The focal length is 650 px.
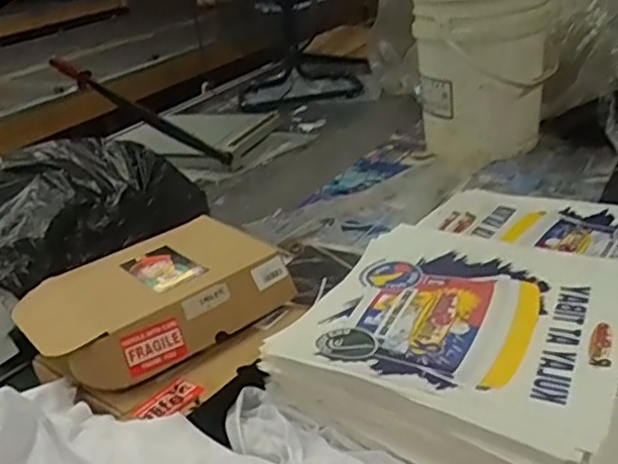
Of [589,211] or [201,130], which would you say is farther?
[201,130]

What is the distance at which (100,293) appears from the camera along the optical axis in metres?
0.846

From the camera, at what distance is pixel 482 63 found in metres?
1.440

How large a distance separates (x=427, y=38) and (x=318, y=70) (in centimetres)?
89.7

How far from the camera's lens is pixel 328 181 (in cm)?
150.1

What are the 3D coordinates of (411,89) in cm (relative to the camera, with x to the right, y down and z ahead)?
(30.9, -42.8, 194.9)

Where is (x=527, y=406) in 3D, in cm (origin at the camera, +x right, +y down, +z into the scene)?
(22.2, 17.6, 65.8)

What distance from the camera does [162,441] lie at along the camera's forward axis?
2.213 feet

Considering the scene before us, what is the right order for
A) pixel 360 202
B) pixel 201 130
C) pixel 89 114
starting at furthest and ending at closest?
pixel 89 114 → pixel 201 130 → pixel 360 202

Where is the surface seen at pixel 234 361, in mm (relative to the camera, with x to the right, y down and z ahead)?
(-93, 162, 811)

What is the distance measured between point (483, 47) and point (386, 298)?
80.0 centimetres

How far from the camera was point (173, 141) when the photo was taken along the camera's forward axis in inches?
63.15

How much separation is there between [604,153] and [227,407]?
41.51 inches

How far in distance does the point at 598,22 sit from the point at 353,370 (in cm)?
115.2

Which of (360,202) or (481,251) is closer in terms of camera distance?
(481,251)

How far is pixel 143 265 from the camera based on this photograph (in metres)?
0.919

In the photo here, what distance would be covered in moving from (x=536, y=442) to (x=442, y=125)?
1.024 m

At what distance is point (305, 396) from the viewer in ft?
2.483

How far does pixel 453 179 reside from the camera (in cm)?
137.2

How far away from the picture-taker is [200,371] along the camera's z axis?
0.796m

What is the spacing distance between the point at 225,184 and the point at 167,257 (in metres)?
0.669

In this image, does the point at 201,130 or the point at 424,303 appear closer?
the point at 424,303

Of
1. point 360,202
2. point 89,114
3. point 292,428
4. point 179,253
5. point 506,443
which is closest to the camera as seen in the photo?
point 506,443
